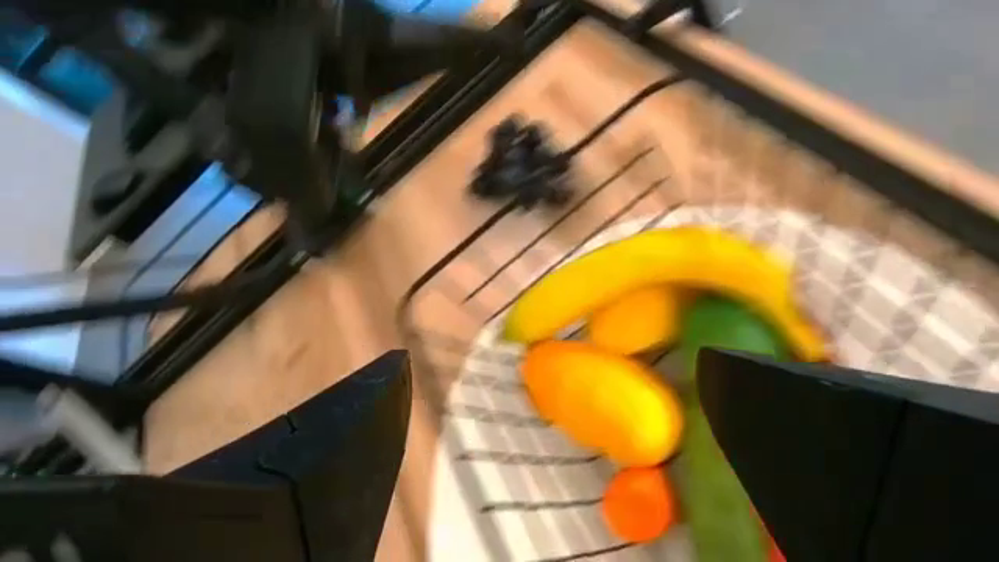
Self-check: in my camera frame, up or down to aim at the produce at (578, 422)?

down

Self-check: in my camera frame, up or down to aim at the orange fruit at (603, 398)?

down

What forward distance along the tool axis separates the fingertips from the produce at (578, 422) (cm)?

15.8

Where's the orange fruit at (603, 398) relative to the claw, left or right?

right

